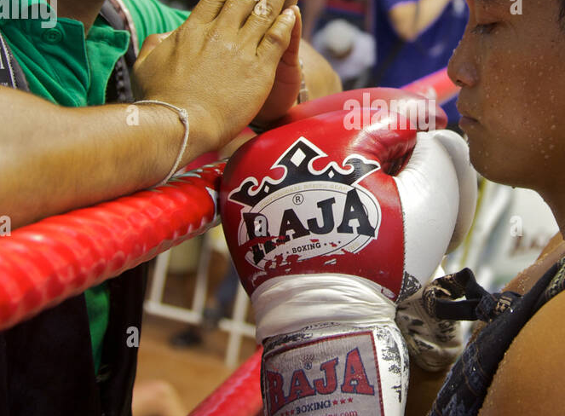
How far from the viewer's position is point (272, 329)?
114 centimetres

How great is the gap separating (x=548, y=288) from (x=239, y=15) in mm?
611

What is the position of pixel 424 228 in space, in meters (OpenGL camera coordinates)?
(0.19, -0.03, -1.21)

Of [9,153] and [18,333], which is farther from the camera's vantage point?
[18,333]

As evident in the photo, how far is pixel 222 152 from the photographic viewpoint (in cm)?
167

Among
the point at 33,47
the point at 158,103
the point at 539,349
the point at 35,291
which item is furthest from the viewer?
the point at 33,47

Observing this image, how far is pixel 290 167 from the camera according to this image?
1.17 m

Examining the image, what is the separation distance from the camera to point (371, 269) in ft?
3.75

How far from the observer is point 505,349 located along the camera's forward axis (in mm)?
1122

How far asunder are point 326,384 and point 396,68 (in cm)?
346

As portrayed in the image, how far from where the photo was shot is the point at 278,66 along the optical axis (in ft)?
4.70

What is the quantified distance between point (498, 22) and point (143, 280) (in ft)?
2.50

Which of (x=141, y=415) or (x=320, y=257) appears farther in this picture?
(x=141, y=415)

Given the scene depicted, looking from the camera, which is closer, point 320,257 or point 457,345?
point 320,257

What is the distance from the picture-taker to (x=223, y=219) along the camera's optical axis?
3.85 ft

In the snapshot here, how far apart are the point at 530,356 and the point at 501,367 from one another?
0.19 ft

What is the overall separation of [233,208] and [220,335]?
4239mm

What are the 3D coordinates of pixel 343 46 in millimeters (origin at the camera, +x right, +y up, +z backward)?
(420, 1112, -6190)

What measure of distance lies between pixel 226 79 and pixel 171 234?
321mm

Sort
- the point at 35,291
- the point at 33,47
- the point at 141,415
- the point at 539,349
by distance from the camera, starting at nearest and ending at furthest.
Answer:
the point at 35,291 → the point at 539,349 → the point at 33,47 → the point at 141,415

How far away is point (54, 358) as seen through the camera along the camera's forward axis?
1301mm

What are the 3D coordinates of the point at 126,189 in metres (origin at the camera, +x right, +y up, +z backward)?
(-0.19, 0.02, -1.13)

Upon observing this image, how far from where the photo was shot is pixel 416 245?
119 centimetres
